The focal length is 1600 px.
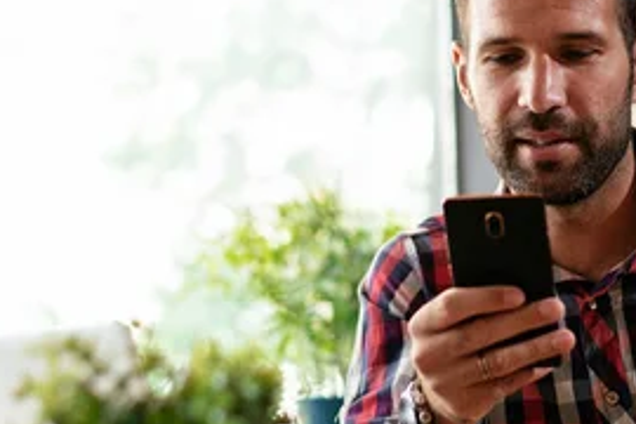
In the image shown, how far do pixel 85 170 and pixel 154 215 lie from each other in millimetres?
208

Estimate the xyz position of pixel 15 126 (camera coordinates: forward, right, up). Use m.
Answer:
(3.75, -0.70, 0.20)

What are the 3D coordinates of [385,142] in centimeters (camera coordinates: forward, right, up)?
(426, 18, 19)

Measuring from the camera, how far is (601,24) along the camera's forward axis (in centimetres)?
206

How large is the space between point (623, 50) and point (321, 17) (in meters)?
2.24

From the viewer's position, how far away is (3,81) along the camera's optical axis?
12.2 feet

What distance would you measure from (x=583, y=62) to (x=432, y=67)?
2302 mm

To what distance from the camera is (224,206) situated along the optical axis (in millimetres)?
4101

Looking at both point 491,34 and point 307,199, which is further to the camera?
point 307,199

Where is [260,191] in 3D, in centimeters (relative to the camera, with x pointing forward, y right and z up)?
(415, -15, 5)

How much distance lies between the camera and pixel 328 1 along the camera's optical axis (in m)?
4.30

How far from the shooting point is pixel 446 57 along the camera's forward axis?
14.1ft

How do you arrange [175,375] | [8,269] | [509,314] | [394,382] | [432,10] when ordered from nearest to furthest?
[175,375] → [509,314] → [394,382] → [8,269] → [432,10]

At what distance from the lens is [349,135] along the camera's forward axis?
4253mm

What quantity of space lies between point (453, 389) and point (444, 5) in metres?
2.73

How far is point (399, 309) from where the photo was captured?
211 centimetres

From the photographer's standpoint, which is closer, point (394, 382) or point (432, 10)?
point (394, 382)

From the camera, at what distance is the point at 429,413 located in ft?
5.82

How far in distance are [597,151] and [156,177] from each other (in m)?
2.11

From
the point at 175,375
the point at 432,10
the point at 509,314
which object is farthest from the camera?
the point at 432,10

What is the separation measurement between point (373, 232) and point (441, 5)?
89cm

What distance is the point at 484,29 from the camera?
6.79 feet

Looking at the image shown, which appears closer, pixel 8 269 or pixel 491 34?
pixel 491 34
